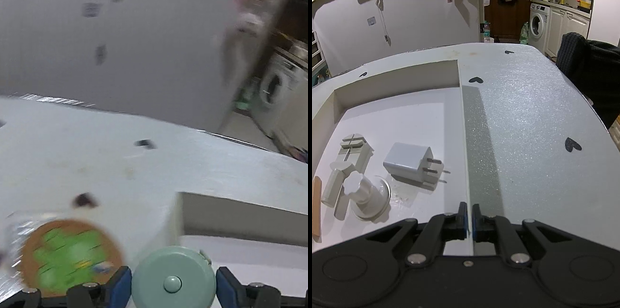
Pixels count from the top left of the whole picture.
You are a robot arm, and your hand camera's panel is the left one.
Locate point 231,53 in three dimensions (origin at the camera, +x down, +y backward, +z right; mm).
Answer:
(-410, -1022, 298)

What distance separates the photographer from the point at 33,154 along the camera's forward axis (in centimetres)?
35.9

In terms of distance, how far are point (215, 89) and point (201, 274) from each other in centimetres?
106.7

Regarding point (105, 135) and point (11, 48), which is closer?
point (105, 135)

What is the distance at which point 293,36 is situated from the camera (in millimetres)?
2781

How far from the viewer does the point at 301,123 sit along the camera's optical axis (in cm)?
217.6

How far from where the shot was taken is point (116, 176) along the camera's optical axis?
1.199ft

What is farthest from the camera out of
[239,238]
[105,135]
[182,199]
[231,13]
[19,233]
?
[231,13]

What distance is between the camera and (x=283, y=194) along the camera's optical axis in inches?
17.70

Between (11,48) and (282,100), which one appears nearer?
(11,48)

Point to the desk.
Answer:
(63,160)

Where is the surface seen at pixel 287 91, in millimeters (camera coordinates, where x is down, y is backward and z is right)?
(-655, -2431, 1262)

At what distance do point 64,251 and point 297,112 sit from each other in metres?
2.482

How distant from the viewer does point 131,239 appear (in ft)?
0.938

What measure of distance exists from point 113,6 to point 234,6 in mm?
438

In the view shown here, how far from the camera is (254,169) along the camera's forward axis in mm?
491

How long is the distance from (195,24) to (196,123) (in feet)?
1.420

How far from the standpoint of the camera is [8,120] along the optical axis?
41.4cm
